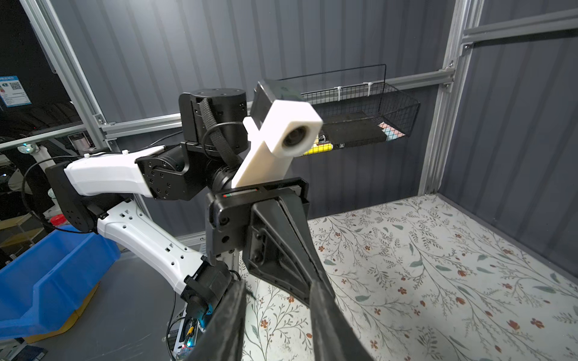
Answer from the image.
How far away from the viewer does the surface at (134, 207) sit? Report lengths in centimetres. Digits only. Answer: 38.3
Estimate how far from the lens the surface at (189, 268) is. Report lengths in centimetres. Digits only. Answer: 37.3
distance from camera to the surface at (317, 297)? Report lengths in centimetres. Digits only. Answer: 8.1
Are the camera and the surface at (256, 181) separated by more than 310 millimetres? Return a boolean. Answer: false
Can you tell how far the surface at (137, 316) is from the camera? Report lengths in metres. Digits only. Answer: 0.486
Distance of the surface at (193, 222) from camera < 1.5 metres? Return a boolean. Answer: true
